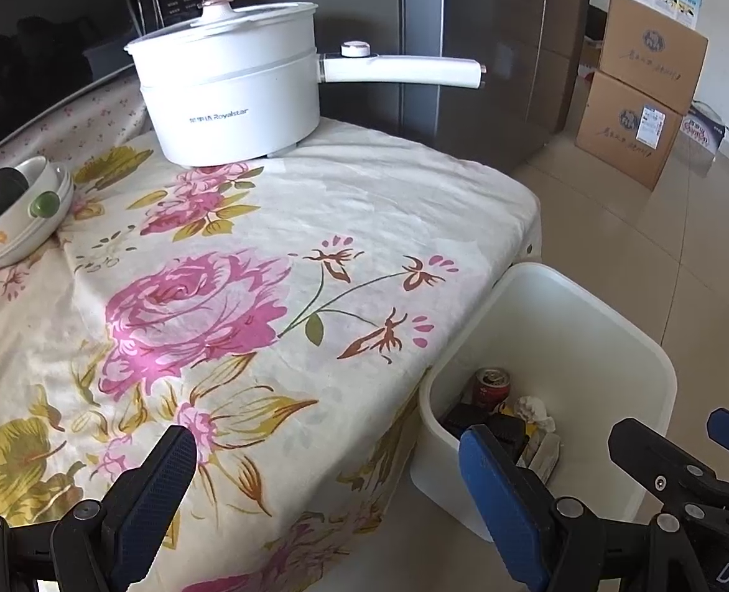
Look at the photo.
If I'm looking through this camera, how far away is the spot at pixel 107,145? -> 49.7 cm
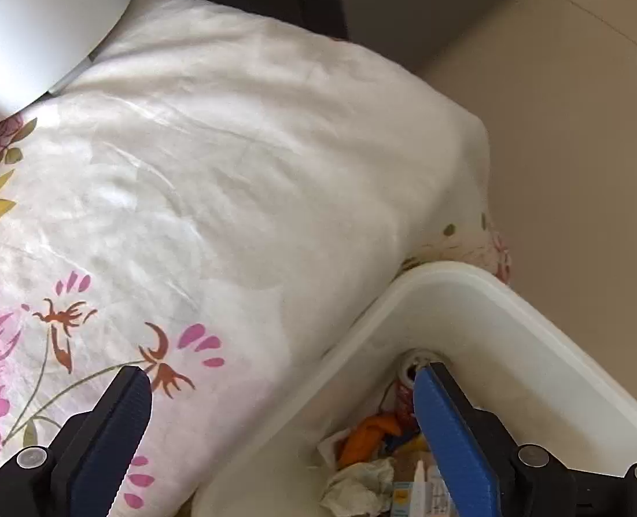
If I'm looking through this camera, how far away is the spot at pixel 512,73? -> 55.1 cm
